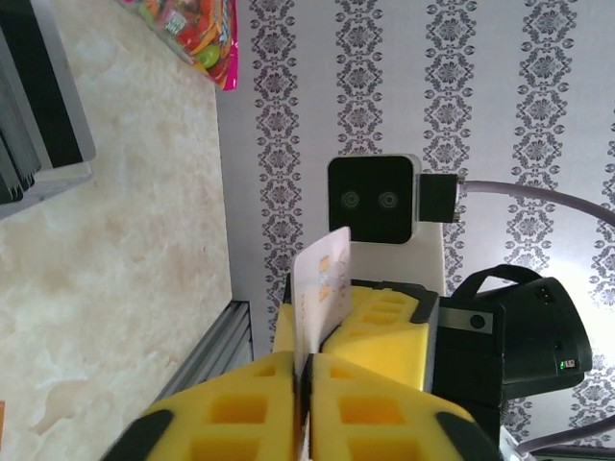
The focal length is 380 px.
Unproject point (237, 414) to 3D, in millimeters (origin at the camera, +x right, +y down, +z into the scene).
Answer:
(-12, 34, 72)

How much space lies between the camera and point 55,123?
15.5cm

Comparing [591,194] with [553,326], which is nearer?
[553,326]

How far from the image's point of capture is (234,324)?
0.61 m

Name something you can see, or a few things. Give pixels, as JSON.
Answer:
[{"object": "clear box", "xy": [58, 176]}]

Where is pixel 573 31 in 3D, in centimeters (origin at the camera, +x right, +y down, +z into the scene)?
(38.6, -28.7, 53.1)

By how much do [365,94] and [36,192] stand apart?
52.5 cm

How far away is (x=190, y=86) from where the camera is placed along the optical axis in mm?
448

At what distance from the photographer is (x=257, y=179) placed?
0.64 metres

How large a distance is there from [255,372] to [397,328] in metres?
0.05

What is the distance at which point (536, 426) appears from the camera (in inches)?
25.95

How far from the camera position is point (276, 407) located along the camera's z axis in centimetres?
6.5

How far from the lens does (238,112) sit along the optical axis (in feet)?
2.02

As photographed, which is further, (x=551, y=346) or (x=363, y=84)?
(x=363, y=84)

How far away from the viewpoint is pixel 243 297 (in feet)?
2.25

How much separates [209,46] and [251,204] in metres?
0.29

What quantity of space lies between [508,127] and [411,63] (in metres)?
0.18

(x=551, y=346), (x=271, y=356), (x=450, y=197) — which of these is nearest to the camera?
(x=271, y=356)
